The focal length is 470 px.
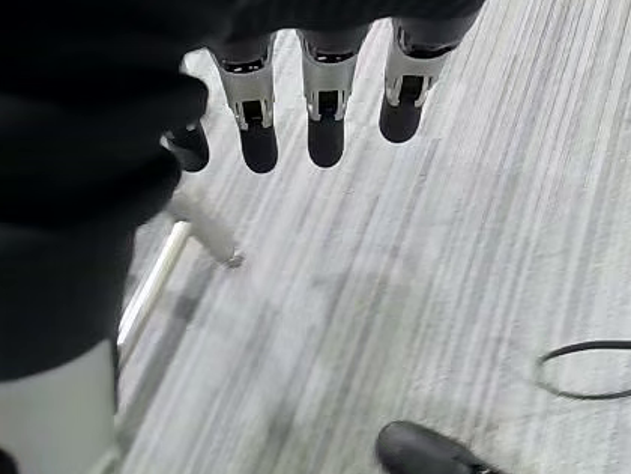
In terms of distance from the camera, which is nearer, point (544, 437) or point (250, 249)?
point (544, 437)

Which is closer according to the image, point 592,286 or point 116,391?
point 116,391

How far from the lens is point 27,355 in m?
0.063

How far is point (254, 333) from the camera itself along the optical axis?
2.119ft

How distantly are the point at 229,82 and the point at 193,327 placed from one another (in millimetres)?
565

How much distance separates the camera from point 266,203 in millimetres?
695

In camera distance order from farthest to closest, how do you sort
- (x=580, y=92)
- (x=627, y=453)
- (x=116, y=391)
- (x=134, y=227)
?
(x=580, y=92), (x=627, y=453), (x=116, y=391), (x=134, y=227)

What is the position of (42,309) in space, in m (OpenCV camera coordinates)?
(-0.036, 0.010, 0.060)

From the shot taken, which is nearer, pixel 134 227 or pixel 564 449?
pixel 134 227

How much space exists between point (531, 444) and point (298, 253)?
1.167 ft

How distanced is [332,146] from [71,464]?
15.1cm

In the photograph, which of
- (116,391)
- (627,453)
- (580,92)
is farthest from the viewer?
(580,92)

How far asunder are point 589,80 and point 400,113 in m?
0.618

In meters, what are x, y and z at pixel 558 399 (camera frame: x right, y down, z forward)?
(0.273, 0.184, 0.563)

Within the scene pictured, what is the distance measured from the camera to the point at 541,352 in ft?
1.898

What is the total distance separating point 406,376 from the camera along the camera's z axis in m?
0.597

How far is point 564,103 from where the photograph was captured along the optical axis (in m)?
0.662

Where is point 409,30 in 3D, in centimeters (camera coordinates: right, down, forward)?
(2.3, -5.0, 11.5)

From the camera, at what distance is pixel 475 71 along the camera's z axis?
2.289 ft

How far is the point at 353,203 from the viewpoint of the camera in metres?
0.670

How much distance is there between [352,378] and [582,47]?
22.00 inches

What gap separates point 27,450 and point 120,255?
0.111ft

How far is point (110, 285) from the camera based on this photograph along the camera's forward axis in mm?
68
